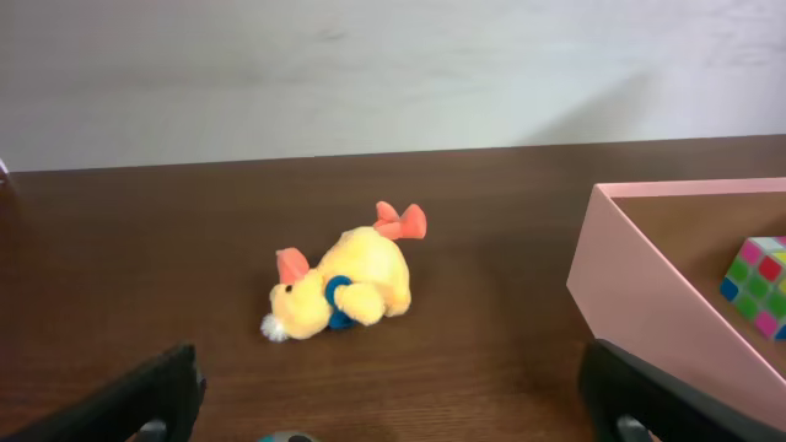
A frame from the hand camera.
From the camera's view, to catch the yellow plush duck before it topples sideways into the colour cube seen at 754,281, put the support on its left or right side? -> right
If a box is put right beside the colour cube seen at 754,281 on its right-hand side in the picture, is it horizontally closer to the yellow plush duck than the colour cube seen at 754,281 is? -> no
